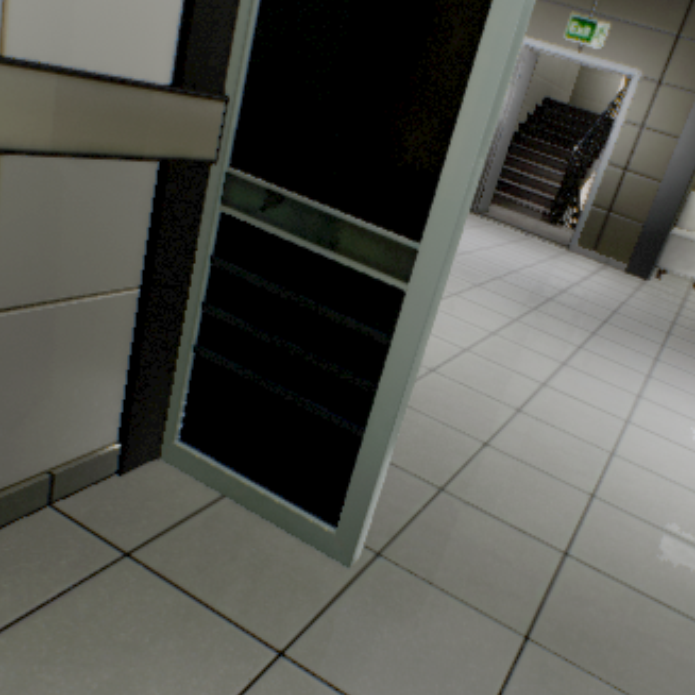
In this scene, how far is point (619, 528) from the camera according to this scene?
2.53 meters

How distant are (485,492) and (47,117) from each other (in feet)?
6.12

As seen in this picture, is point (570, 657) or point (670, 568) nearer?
point (570, 657)

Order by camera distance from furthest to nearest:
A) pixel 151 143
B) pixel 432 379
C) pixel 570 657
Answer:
pixel 432 379 → pixel 570 657 → pixel 151 143

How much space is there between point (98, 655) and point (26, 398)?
2.10ft

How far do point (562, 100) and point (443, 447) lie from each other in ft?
40.2

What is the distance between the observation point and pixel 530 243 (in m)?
7.90

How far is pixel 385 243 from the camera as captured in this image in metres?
1.74

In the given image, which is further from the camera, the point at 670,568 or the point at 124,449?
the point at 670,568

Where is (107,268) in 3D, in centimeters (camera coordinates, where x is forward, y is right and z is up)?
(184, -59, 20)

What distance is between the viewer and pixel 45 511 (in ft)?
6.46

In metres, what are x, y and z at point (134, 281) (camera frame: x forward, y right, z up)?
(1.94, -0.55, 0.17)

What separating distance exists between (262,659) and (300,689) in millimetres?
119

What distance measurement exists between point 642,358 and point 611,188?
12.2 ft

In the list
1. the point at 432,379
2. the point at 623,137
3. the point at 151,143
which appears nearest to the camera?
the point at 151,143

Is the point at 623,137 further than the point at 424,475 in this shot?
Yes

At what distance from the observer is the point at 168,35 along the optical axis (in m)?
1.70

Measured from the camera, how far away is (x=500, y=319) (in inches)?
185

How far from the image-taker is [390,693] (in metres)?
1.62

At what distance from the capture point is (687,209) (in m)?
8.24

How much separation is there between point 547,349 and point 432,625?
9.26 feet

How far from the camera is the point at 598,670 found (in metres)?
1.82

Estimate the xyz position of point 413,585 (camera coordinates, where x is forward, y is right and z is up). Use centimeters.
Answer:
(199, 21, -70)
